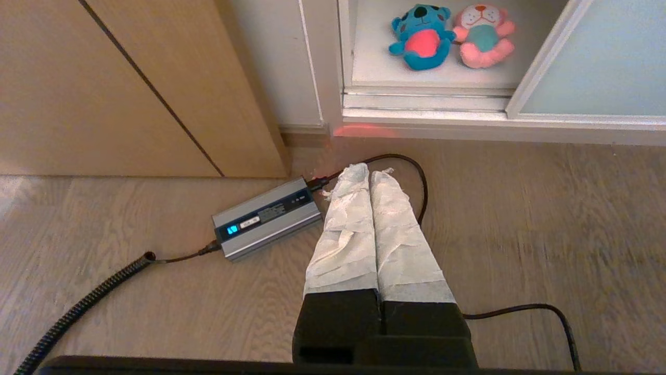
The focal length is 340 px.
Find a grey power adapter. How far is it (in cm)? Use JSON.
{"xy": [266, 216], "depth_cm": 75.1}
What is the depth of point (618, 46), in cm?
59.7
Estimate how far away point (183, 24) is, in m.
0.425
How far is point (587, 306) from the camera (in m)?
0.672
